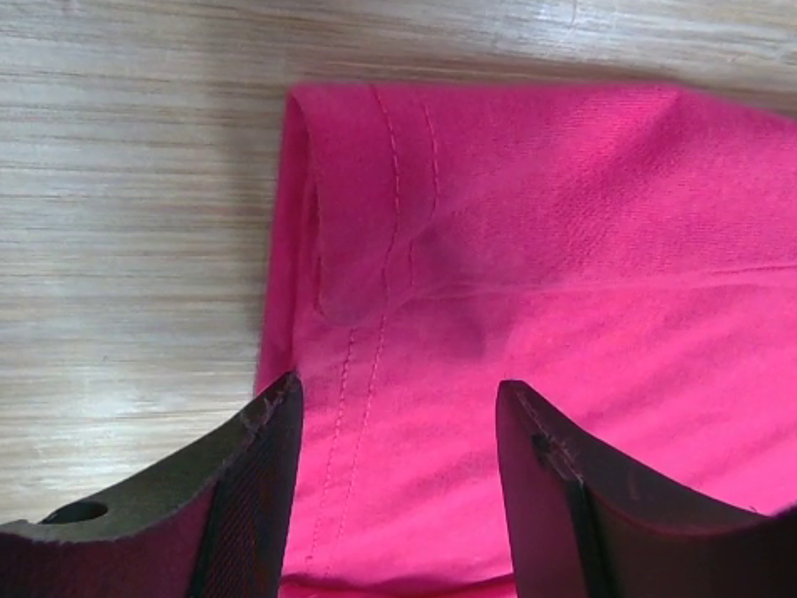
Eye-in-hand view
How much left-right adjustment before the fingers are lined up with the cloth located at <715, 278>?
2.7 in right.
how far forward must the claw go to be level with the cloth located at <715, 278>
0.6 in.
